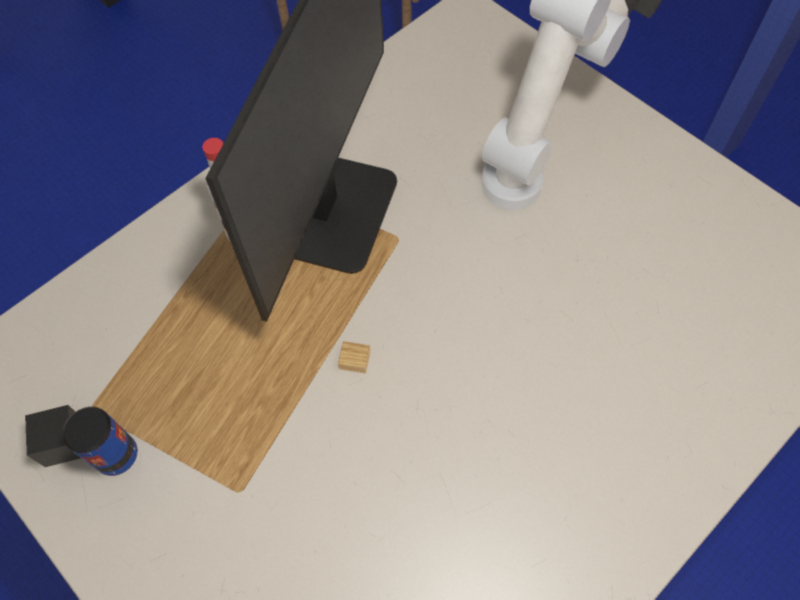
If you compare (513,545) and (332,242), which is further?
(332,242)

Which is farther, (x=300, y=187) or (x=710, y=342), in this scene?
(x=710, y=342)

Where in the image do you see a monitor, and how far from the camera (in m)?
(303, 152), 1.101 m

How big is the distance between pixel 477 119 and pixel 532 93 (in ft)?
0.88

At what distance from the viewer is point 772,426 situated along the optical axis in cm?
116.7

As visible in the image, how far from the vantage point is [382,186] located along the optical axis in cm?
137.4

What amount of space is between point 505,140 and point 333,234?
12.80 inches

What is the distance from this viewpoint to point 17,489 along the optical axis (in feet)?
3.77

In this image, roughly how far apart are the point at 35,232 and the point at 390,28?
1.35 meters

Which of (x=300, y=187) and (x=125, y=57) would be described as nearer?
(x=300, y=187)

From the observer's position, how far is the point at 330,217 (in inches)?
52.97

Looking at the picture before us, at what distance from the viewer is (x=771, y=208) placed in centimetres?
134.8

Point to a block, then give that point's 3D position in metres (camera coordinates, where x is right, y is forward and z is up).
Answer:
(48, 436), at (-0.502, 1.120, -0.195)

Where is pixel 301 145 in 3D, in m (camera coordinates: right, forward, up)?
(-0.136, 1.085, 0.214)

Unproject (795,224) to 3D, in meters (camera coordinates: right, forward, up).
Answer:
(0.672, 1.332, 0.128)

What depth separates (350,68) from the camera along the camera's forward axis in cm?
121.4

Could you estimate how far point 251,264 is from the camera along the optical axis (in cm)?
101.6

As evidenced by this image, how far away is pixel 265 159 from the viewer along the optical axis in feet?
3.18

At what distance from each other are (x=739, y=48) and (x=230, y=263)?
2118mm
